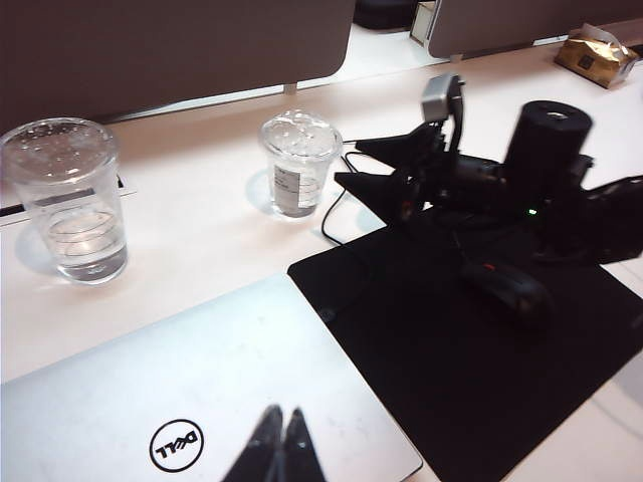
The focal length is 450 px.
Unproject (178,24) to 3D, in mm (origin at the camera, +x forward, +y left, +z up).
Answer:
(597, 198, 284)

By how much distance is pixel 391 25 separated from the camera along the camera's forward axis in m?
1.04

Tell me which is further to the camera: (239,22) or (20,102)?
(239,22)

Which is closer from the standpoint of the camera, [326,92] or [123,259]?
[123,259]

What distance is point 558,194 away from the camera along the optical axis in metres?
0.42

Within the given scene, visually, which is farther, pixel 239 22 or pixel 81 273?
pixel 239 22

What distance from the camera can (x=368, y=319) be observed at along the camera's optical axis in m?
0.48

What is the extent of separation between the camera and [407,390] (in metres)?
0.43

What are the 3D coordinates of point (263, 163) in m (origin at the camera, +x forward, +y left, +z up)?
(0.648, 0.094, 0.113)

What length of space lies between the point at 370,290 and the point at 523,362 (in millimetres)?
174

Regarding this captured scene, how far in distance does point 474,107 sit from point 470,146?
137 mm

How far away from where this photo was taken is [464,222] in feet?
1.75

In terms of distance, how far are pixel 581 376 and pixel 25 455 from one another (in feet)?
1.65

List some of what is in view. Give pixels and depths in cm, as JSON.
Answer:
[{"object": "silver laptop", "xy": [120, 403], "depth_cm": 37.3}]

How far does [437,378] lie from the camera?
1.467 feet

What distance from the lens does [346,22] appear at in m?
0.74

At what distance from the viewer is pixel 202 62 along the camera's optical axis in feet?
2.14

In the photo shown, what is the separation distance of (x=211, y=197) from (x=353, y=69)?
0.46 m
